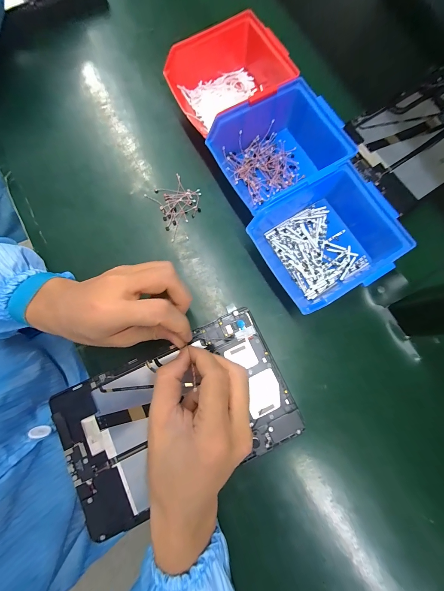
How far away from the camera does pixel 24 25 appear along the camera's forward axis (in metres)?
0.380

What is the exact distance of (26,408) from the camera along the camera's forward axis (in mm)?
273

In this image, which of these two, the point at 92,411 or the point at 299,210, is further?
the point at 299,210

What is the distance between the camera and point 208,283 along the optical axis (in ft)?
1.031

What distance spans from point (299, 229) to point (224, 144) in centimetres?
14.6

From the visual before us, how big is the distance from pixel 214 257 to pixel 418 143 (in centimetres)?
32.3

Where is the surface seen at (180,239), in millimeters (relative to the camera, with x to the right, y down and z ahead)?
(-54, -73, 323)

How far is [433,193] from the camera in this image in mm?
325

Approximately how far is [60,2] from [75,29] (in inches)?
1.21

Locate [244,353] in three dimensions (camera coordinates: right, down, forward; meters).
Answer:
(0.026, 0.066, 0.284)

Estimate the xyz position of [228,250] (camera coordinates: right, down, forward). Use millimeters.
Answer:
(8, -60, 326)

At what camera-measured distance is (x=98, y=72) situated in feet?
1.226

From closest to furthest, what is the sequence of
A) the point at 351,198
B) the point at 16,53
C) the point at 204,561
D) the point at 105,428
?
the point at 204,561, the point at 105,428, the point at 351,198, the point at 16,53

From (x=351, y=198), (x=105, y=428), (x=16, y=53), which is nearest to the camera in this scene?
(x=105, y=428)

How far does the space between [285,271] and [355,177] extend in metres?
0.128

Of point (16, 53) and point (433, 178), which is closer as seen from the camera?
point (433, 178)

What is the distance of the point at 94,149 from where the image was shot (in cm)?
34.6

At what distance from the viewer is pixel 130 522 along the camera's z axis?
0.808ft

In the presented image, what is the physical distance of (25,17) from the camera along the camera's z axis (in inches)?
14.76

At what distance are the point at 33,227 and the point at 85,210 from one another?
6.9 centimetres

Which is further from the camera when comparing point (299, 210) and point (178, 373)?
point (299, 210)

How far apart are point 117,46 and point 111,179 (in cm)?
22.4

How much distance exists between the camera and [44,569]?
21.3 centimetres
